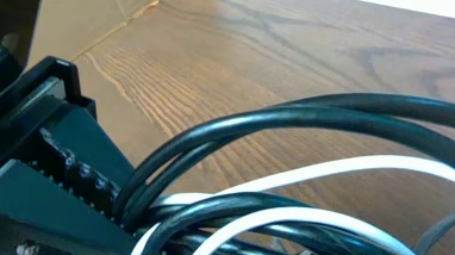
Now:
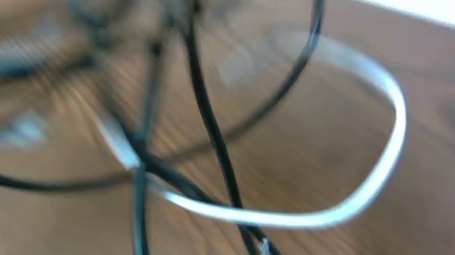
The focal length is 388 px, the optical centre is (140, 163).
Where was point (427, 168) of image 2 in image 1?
out of view
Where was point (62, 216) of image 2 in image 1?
out of view
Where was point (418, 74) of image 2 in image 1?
out of view
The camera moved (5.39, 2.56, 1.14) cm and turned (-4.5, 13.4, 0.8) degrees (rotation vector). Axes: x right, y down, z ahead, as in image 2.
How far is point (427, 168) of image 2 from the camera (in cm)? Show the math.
In image 1: out of view, so can't triangulate
Depth ≈ 30.5 cm
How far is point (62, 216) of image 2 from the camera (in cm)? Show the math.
In image 1: out of view, so can't triangulate
Depth ≈ 37.7 cm
